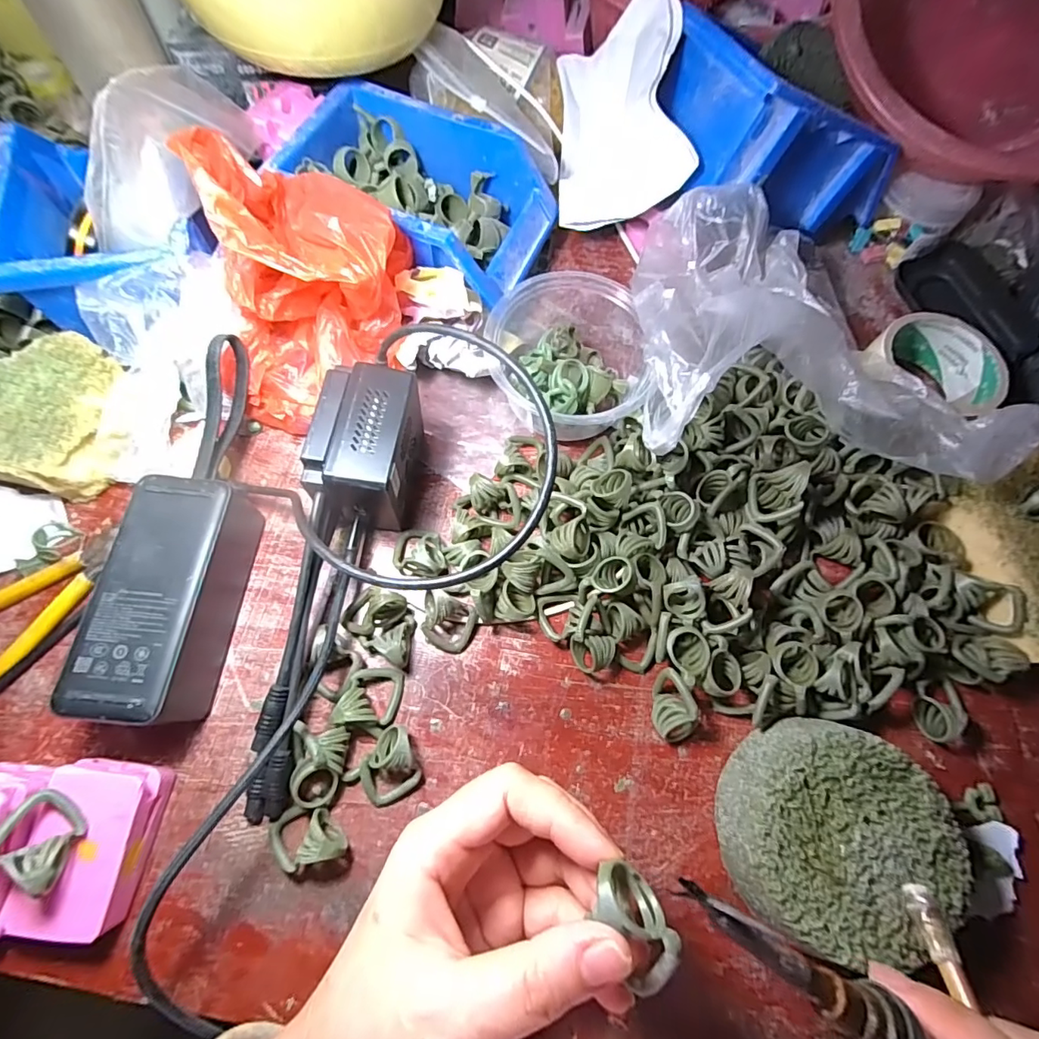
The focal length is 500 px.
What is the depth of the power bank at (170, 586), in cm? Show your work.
Edges: (206, 479), (123, 725)
Real size: about 14.6 cm
Size in pixels = sqrt((206 - 123)^2 + (725 - 479)^2) = 260 px
Distance = focal length * real size / size in pixels = 500 * 14.6 / 260 = 28.1 cm
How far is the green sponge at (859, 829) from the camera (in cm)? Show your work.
Edges: (718, 848), (969, 848)
Real size: about 13.1 cm
Size in pixels = 969 - 718 = 251 px
Distance = focal length * real size / size in pixels = 500 * 13.1 / 251 = 26.1 cm
